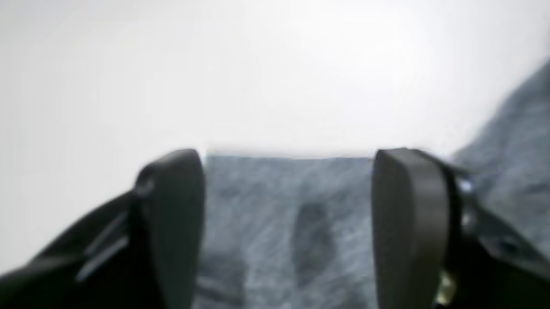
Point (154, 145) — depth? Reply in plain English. The camera is separated from point (154, 145) by 20.9 cm.
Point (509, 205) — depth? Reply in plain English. The camera is separated from point (509, 205) by 18.8 cm.
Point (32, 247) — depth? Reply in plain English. The camera is separated from point (32, 247) by 18.5 cm.
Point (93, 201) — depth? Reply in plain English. The camera is separated from point (93, 201) by 19.5 cm.
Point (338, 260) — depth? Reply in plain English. The camera is separated from point (338, 260) by 17.8 cm.
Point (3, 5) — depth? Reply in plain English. The camera is separated from point (3, 5) by 25.3 cm.
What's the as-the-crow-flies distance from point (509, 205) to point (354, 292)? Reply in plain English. The actual distance between point (509, 205) and point (354, 292) is close to 8.4 cm.
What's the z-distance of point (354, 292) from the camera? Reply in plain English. Point (354, 292) has a depth from the camera of 16.8 cm.
